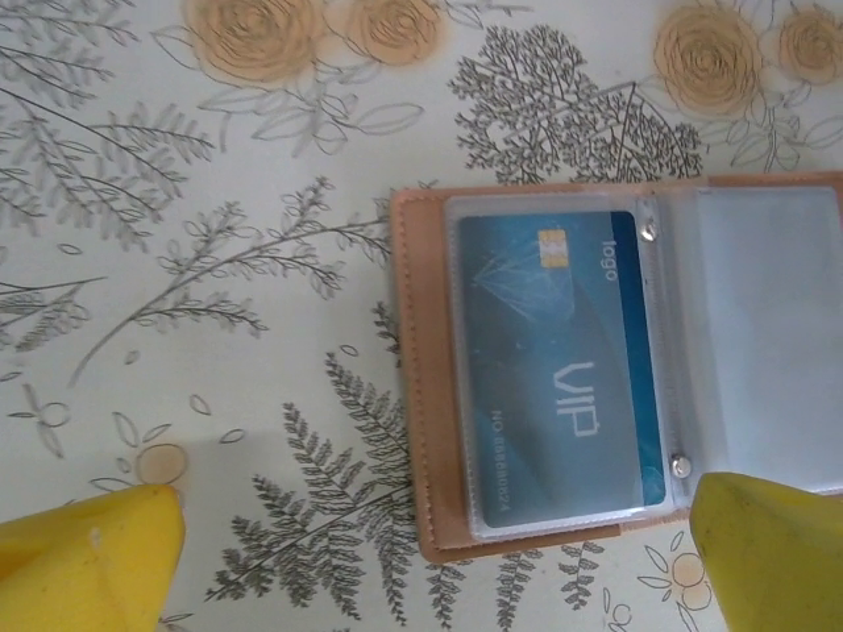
In the wrist camera image, which vertical direction is the blue card from the card holder located at (689, 292)? Reply with down or up.
Answer:
Down.
If the camera stays put, does the card holder located at (689, 292) need to go right or left to end up horizontally centred?
Answer:
Left.
So the gripper opens to 2 centimeters. Is the blue card too wide for it?
Answer:
Yes.
